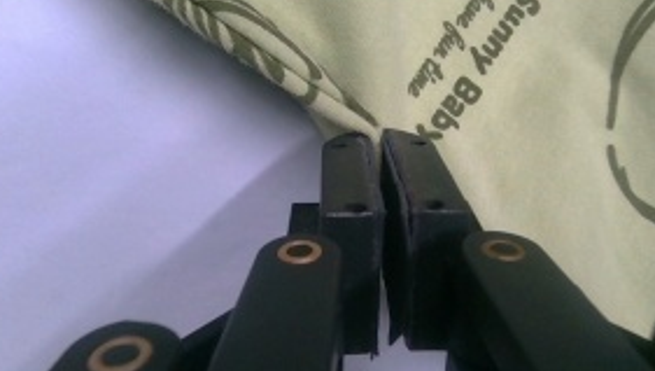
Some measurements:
Prompt: Range to the surface at x=143, y=141, in millimeters? Digits only.
Response: 104

Prompt: What is the depth value of the surface at x=527, y=351, in millimeters? Digits only.
Response: 56

Prompt: What's the camera depth reading for the surface at x=159, y=225, in millimeters? Digits only.
Response: 101

Prompt: I'm trying to figure out if the surface at x=357, y=264 or the surface at x=185, y=29 is closer to the camera. Which?
Response: surface at x=357, y=264

Prompt: Is the surface at x=171, y=271 in excess of 41mm from the lens? (Y/N)
Response: Y

